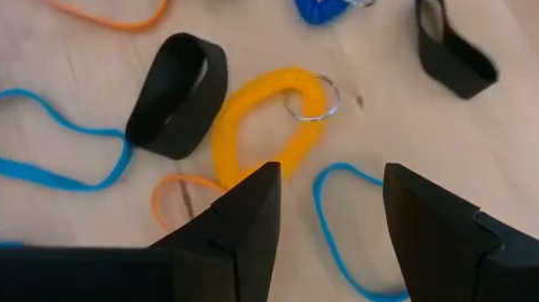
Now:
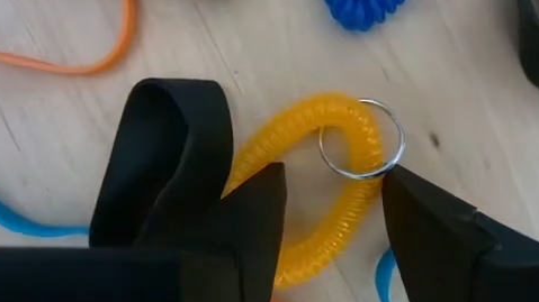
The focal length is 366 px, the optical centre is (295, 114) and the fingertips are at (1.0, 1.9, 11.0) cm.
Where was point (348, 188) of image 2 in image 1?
[301, 127]
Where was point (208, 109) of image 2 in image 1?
[214, 59]
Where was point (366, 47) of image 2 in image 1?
[318, 37]
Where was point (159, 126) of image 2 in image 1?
[179, 67]
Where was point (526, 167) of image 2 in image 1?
[418, 125]
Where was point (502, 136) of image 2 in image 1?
[404, 103]
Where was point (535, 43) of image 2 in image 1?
[427, 47]
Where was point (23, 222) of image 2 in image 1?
[69, 123]
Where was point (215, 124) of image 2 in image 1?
[217, 69]
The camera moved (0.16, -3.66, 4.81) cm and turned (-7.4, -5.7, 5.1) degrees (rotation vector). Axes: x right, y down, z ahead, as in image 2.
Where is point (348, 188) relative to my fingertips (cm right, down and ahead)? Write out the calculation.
Match in image 1: (301, 127)
Lens distortion: small
Corrected for the turn = (301, 127) rotated by (7.4, 5.7, -5.1) degrees = (337, 77)
Disparity in y = 77 - 188 = -111 px
Pixels from centre = 77 - 114 = -37 px
Depth = (focal length · move down - pixels from centre · move ahead) / disparity = (366 · (-3.66) - (-37) · 4.81) / (-111) = (-1339.56 - (-177.97)) / (-111) = -1161.59 / (-111) = 10.5 cm
Right of the camera = (x - centre x) · depth / focal length = (348 - 295) · 10.5 / 366 = 1.5 cm
Down from the camera = (y - centre y) · depth / focal length = (188 - 114) · 10.5 / 366 = 2.1 cm
From the fingertips = (right, down, depth) - fingertips = (1.5, 2.1, 10.5) - (1.0, 1.9, 11.0) = (0.5, 0.2, -0.5) cm
If I closed now, would that point be between the fingertips? yes
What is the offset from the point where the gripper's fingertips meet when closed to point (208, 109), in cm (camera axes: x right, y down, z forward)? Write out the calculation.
Match in image 1: (214, 59)
Lens distortion: small
Corrected for the turn = (214, 59) rotated by (7.4, 5.7, -5.1) degrees = (243, 17)
Disparity in y = 17 - 109 = -92 px
Pixels from centre = 17 - 114 = -97 px
Depth = (focal length · move down - pixels from centre · move ahead) / disparity = (366 · (-3.66) - (-97) · 4.81) / (-92) = (-1339.56 - (-466.57)) / (-92) = -872.99 / (-92) = 9.5 cm
Right of the camera = (x - centre x) · depth / focal length = (208 - 295) · 9.5 / 366 = -2.3 cm
Down from the camera = (y - centre y) · depth / focal length = (109 - 114) · 9.5 / 366 = -0.1 cm
From the fingertips = (right, down, depth) - fingertips = (-2.3, -0.1, 9.5) - (1.0, 1.9, 11.0) = (-3.3, -2.0, -1.5) cm
If I closed now, would that point be between the fingertips? no
